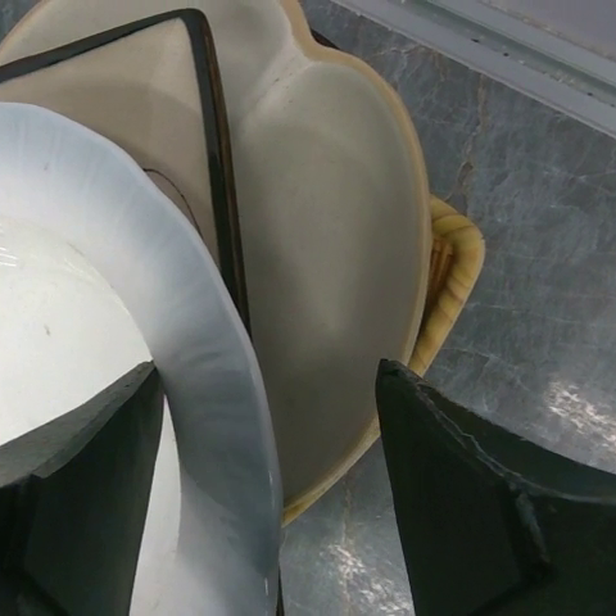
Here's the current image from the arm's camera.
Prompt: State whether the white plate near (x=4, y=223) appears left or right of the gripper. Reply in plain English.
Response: In this image, the white plate near (x=4, y=223) sits on the gripper's left.

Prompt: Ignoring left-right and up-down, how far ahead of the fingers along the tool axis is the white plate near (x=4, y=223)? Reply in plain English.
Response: Only counting the approach direction, the white plate near (x=4, y=223) is forward of the fingertip plane by 4cm.

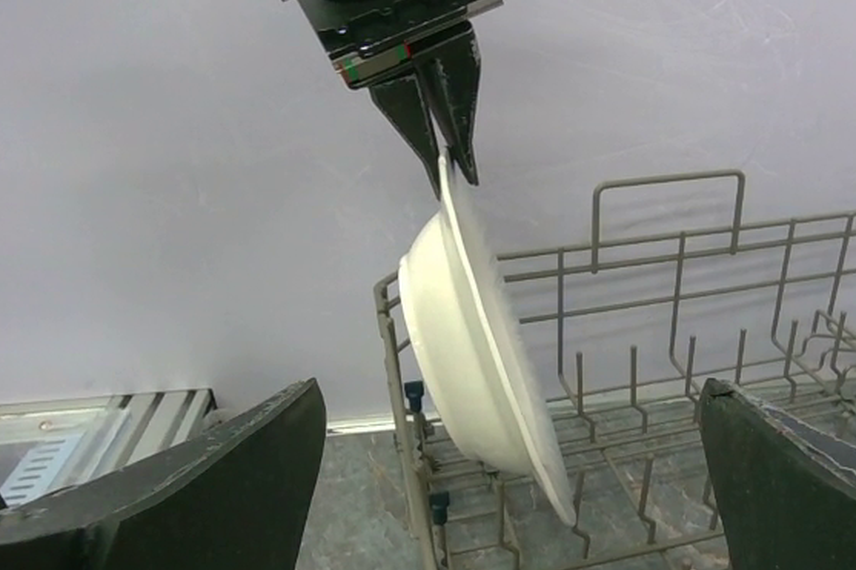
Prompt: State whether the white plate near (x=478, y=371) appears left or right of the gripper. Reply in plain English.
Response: In this image, the white plate near (x=478, y=371) sits on the gripper's left.

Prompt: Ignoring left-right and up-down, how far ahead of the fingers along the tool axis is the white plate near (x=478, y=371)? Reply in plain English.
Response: Only counting the approach direction, the white plate near (x=478, y=371) is forward of the fingertip plane by 9cm.

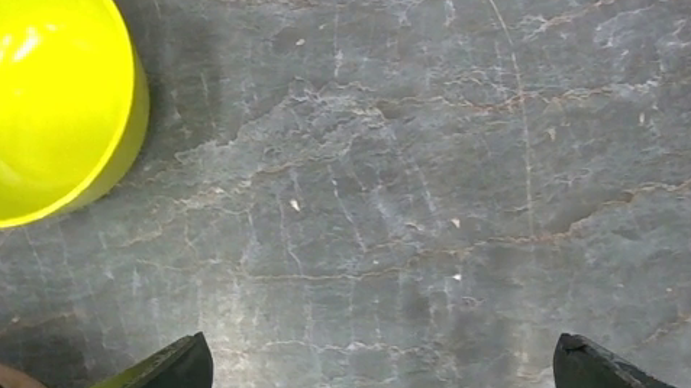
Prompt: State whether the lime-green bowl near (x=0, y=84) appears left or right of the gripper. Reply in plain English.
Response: In this image, the lime-green bowl sits on the gripper's left.

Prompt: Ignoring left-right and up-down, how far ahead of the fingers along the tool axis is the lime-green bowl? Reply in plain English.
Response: Only counting the approach direction, the lime-green bowl is forward of the fingertip plane by 16cm.

